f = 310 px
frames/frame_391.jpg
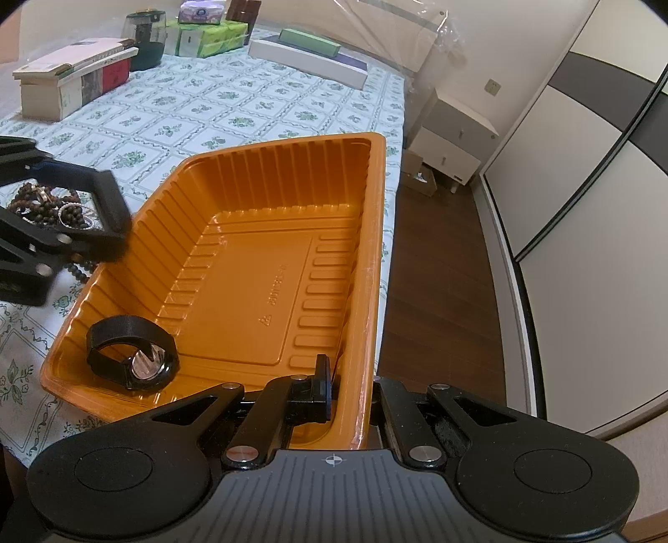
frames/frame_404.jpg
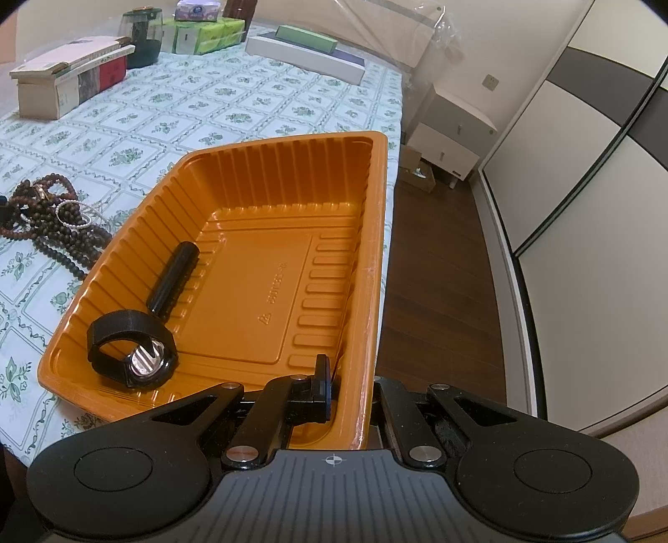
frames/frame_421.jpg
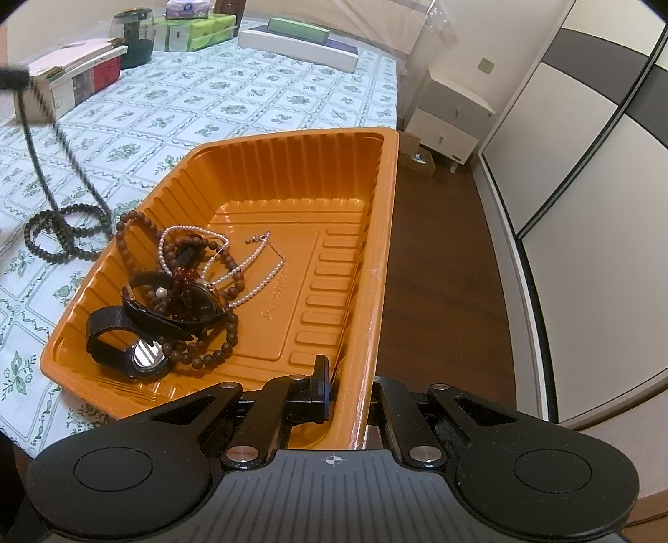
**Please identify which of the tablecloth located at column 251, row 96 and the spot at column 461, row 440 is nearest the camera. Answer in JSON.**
{"answer": "spot at column 461, row 440"}

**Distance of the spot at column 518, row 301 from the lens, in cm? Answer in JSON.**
{"answer_cm": 105.5}

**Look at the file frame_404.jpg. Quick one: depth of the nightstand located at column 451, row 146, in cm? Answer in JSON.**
{"answer_cm": 145.0}

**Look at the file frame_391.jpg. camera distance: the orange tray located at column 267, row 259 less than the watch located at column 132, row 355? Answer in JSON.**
{"answer": false}

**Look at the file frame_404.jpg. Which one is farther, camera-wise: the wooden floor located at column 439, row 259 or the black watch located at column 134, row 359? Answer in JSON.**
{"answer": "wooden floor"}

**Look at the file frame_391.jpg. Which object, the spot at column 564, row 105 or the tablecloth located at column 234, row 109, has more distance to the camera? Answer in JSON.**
{"answer": "spot at column 564, row 105"}

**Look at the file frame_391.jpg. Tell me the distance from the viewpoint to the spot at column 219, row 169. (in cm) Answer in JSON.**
{"answer_cm": 27.6}

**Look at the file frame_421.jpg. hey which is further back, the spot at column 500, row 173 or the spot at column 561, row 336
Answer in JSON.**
{"answer": "spot at column 500, row 173"}

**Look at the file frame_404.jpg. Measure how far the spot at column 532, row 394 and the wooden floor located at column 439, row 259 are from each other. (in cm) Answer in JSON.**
{"answer_cm": 65.5}

